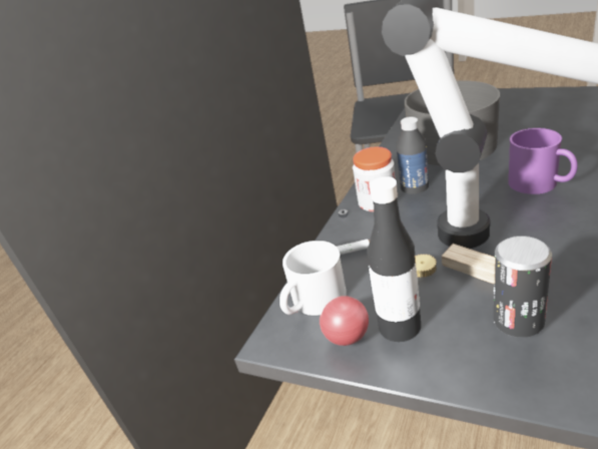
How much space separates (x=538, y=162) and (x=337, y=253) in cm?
41.7

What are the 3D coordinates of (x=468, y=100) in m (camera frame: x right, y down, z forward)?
(0.393, -0.287, 1.153)

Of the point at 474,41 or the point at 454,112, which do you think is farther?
the point at 454,112

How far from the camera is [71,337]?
879 mm

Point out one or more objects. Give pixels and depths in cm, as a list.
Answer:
- mug (314, 285): 72.9 cm
- bottle (412, 157): 95.0 cm
- jar (370, 170): 91.6 cm
- can (521, 286): 59.1 cm

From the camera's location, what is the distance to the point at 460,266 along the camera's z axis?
0.766 m

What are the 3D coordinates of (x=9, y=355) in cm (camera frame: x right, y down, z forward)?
(-107.0, 48.7, 196.8)

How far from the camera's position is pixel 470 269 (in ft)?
2.475

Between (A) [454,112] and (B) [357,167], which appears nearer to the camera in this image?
(A) [454,112]

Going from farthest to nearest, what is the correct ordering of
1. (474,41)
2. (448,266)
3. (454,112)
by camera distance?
(448,266) > (454,112) > (474,41)

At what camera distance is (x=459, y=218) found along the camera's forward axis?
2.638ft

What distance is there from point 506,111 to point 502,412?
2.890 feet

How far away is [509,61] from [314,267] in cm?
41.7

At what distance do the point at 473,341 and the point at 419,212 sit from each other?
0.330 metres

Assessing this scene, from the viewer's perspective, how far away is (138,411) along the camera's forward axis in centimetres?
103.1

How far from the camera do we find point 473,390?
0.591 meters

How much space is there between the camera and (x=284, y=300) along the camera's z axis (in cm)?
72.0

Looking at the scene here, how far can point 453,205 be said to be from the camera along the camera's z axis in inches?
31.45
